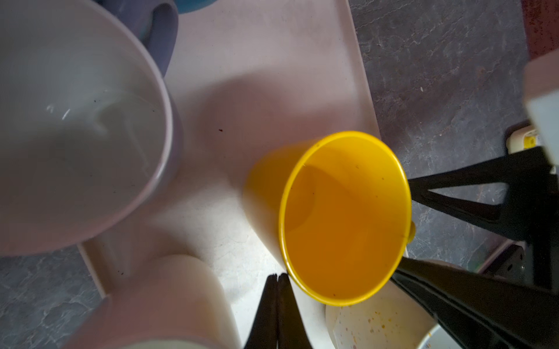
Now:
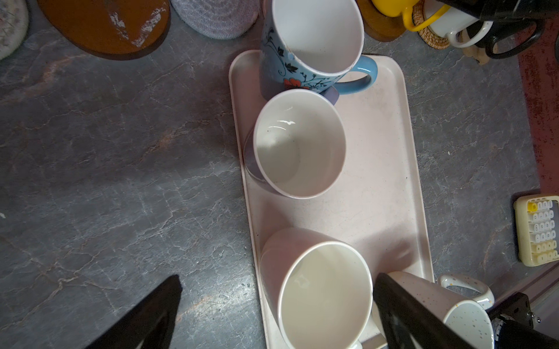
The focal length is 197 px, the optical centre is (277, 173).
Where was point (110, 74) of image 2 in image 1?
out of view
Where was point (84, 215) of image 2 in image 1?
out of view
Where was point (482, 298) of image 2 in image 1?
moved
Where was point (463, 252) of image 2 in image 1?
[446, 215]
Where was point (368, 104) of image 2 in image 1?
[288, 30]
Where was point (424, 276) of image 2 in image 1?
hidden
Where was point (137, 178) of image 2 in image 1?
out of view
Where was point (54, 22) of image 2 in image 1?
out of view
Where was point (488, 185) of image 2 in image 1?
[475, 124]
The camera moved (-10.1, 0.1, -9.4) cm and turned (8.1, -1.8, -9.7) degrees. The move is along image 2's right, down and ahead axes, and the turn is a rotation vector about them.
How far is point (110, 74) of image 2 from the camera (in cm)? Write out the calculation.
Match in image 1: out of view, so can't triangulate
Depth: about 20.1 cm
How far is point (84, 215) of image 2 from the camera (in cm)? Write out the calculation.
Match in image 1: out of view, so can't triangulate
Depth: about 18.8 cm
